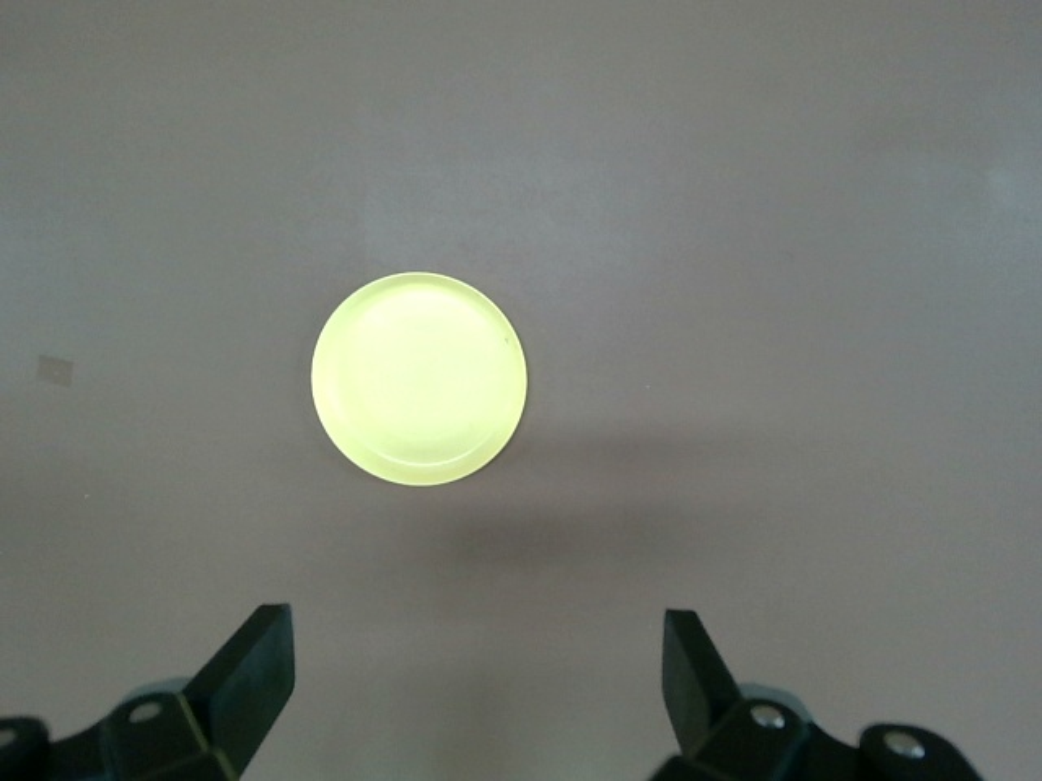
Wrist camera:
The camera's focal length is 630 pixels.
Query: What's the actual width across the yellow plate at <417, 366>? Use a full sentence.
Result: Width-wise, the yellow plate at <417, 366> comes in at 18.7 centimetres.
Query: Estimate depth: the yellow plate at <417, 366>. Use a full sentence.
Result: The yellow plate at <417, 366> is at a depth of 55.6 centimetres.
